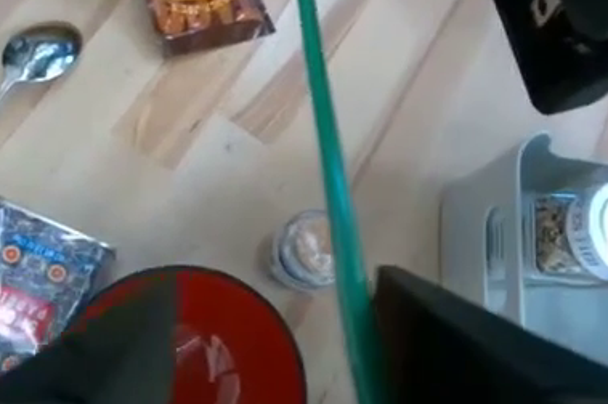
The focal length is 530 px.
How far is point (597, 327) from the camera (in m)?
0.344
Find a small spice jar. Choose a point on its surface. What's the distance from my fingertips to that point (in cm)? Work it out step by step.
Where the fingertips would meet: pixel (288, 295), depth ≈ 10.9 cm
Small spice jar: pixel (599, 225), depth ≈ 23.0 cm
Forward = object depth - fingertip depth = 23.0 - 10.9 = 12.1 cm
Right of the fingertips ≈ 15.0 cm
Down from the fingertips ≈ -1.0 cm
Straight-line distance = √(forward² + right² + down²) = √(12.1² + 15.0² + (-1.0)²) = 19.3 cm
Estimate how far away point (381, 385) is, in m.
0.082
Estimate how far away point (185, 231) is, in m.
0.304
